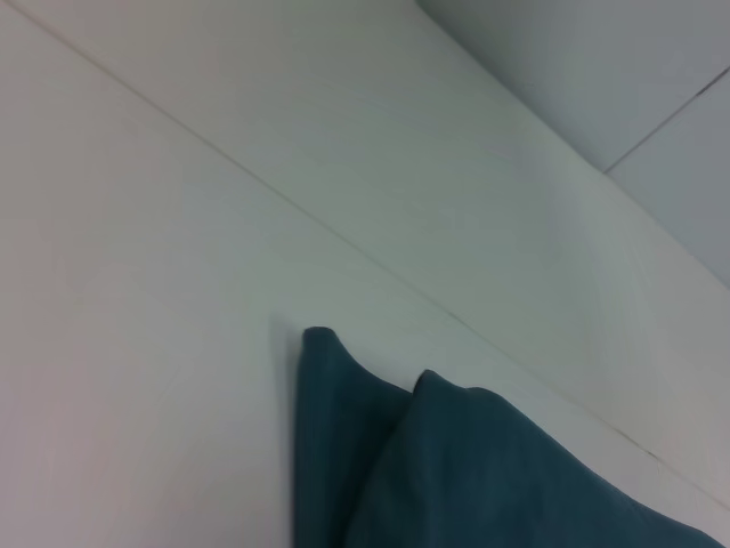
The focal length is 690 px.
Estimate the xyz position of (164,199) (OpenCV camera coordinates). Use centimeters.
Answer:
(-7.5, -3.1, 27.0)

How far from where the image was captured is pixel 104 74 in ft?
0.970

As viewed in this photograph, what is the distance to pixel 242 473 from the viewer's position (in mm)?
212

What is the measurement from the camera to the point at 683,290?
33.22 inches

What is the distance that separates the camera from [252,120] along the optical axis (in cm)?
36.2

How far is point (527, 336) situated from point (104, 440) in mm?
296

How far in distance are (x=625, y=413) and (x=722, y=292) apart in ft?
2.229

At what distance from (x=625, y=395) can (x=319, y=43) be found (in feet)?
1.079

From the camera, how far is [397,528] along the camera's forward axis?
0.233 m

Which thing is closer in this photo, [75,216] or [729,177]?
[75,216]

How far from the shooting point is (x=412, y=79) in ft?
2.031

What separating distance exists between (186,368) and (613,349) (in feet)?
1.270

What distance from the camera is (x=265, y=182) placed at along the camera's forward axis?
0.331m

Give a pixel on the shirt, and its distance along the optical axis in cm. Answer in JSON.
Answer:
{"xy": [456, 467], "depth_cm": 26.4}

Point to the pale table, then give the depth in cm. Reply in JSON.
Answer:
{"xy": [172, 343], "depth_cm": 22.6}

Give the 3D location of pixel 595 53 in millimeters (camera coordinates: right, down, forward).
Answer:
(297, -282, 876)

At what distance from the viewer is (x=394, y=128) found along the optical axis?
1.650 ft

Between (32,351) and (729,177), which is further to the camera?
(729,177)

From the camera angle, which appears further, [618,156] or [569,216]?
[618,156]
